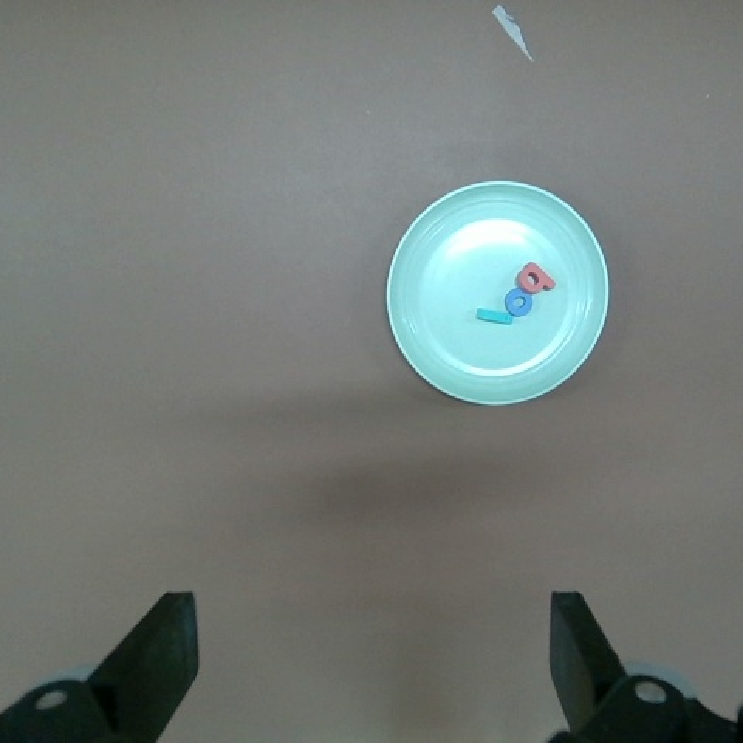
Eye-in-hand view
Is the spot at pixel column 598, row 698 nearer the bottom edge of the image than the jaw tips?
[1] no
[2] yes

[2]

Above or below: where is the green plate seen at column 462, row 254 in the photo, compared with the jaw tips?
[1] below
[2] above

[2]

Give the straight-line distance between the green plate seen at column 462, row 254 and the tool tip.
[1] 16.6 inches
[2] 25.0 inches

[1]

